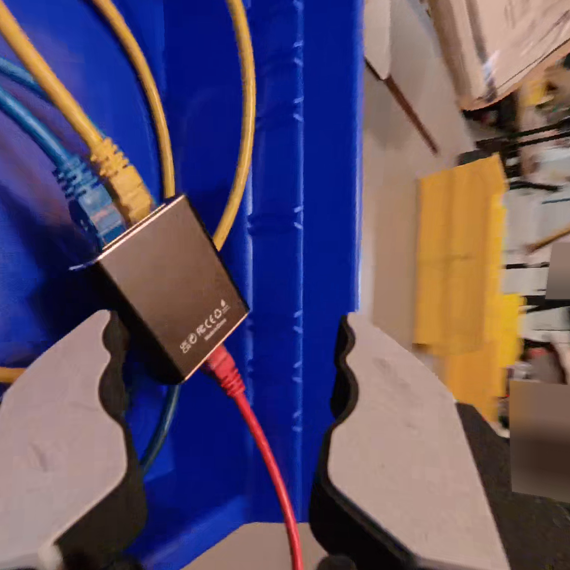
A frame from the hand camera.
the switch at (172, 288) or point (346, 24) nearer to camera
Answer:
The switch at (172, 288).
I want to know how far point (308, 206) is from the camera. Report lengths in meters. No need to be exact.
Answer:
0.19 meters.
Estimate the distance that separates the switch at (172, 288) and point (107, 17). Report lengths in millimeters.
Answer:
132 millimeters.
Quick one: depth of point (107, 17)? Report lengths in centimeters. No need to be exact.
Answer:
19 centimeters.
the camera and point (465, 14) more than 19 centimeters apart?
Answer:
Yes.
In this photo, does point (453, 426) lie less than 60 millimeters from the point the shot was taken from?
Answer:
No.
